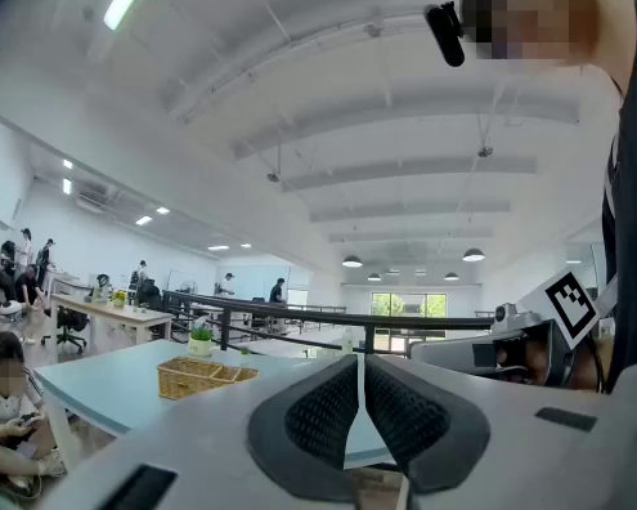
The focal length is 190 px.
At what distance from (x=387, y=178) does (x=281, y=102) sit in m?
2.379

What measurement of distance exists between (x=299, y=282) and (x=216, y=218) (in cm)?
321.8

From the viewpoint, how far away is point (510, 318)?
135mm

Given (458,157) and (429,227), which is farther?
(429,227)

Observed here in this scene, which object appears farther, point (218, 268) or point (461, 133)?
point (218, 268)

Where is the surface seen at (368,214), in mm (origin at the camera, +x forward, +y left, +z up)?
(4755, -1252, 1042)

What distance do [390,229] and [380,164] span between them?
94.02 inches

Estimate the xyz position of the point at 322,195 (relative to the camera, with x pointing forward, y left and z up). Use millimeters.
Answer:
(4597, -70, 1440)

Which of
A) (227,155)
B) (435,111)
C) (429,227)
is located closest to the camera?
(435,111)

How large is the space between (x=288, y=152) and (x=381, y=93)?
1.896 metres

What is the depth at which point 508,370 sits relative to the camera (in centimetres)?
9.9

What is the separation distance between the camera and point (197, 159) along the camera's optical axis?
2.798 m

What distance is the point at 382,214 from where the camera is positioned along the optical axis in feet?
15.069

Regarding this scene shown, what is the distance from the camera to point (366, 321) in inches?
47.01

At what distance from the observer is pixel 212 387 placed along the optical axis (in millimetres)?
451

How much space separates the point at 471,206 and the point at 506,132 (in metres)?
2.102

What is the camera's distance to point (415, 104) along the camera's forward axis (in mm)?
1998

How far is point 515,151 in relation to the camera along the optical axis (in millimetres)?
1942

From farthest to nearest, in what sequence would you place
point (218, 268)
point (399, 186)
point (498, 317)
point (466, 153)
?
point (218, 268) > point (399, 186) > point (466, 153) > point (498, 317)

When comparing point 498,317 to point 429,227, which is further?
point 429,227

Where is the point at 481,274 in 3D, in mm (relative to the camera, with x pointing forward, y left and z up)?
(4973, -5306, -649)

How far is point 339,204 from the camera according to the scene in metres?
4.830

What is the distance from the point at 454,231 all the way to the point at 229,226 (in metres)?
5.333
